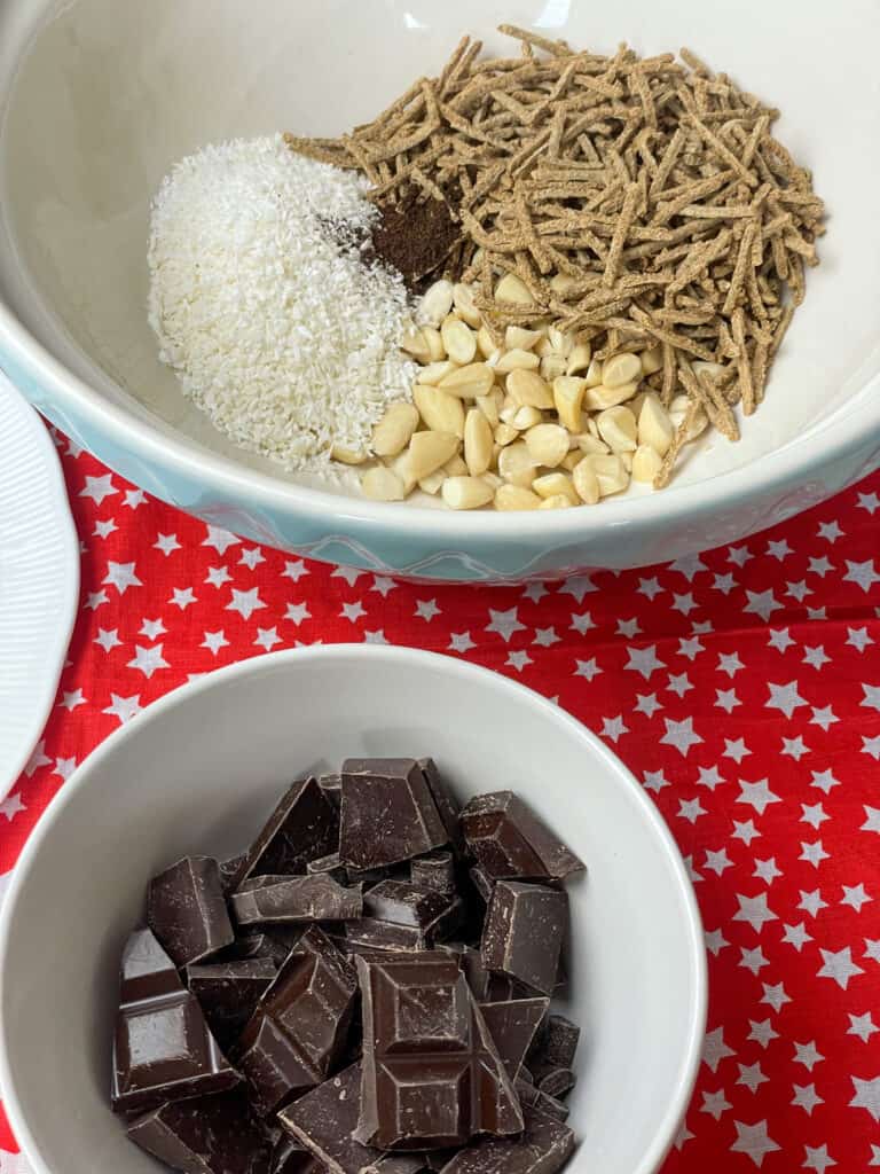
range the shredded coconut located at (276, 299) to the square chocolate piece located at (429, 1058) - 215 millimeters
depth order the square chocolate piece located at (429, 1058) vs the shredded coconut - farther - The shredded coconut
point (307, 601) compared to point (148, 981), nearer - Point (148, 981)
farthest of point (508, 553) and point (456, 623) - Point (456, 623)
measured distance point (307, 601) to point (508, 553) - 97 millimeters
